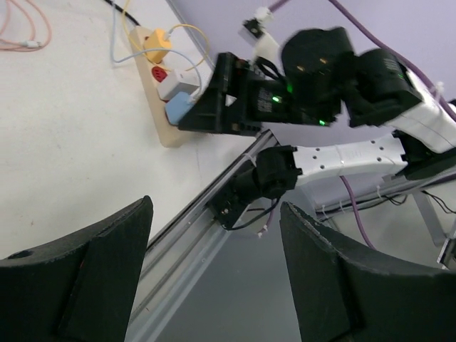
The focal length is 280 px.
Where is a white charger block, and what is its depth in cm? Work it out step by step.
Pixel: (179, 81)
Endpoints: (157, 89), (196, 77)
Size in pixels = sqrt((196 - 157)^2 + (89 - 77)^2) = 41 px
Real size: about 7.4 cm
Depth = focal length * real size / size in pixels = 280 * 7.4 / 41 = 50.5 cm
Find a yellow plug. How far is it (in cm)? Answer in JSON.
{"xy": [155, 40], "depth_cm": 50.5}
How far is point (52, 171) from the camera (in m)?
0.357
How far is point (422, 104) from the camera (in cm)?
33.4
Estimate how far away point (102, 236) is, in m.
0.092
